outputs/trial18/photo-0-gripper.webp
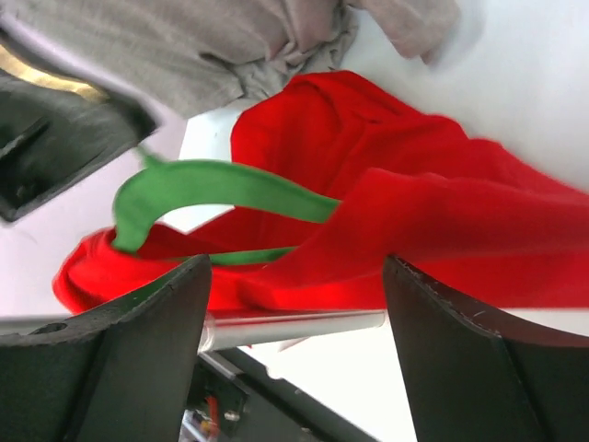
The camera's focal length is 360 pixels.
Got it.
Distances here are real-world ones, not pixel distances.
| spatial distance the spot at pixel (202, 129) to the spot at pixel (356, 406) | 0.54 m |
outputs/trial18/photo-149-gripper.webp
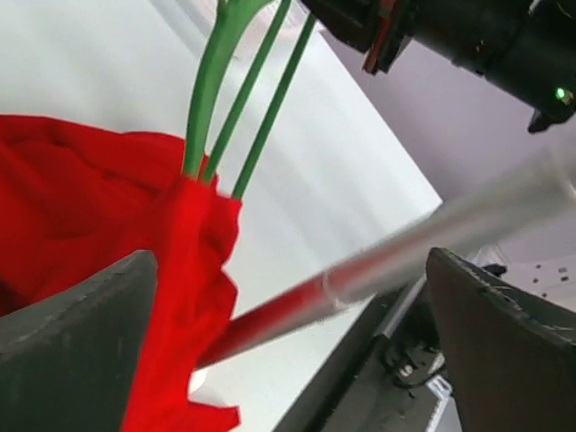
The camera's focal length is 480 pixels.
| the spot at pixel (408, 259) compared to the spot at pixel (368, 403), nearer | the spot at pixel (408, 259) |
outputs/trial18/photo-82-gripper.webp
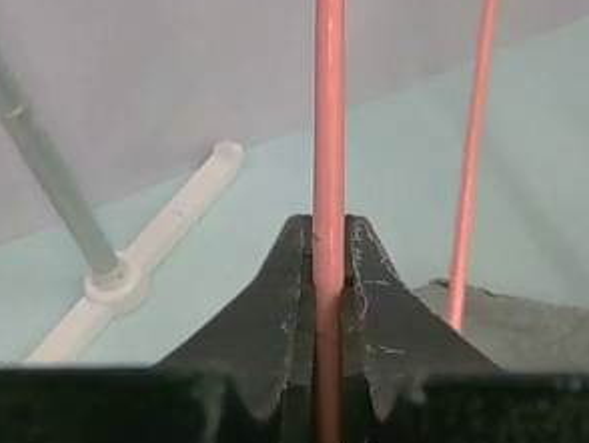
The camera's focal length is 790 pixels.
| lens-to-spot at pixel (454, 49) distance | 0.84 m |
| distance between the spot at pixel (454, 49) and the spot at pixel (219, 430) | 0.84 m |
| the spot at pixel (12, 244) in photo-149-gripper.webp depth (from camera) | 0.36 m |
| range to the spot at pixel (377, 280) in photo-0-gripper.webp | 0.19 m |
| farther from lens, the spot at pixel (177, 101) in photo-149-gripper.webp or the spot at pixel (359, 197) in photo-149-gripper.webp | the spot at pixel (359, 197) in photo-149-gripper.webp |
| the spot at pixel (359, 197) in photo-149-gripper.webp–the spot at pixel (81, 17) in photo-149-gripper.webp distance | 0.43 m |
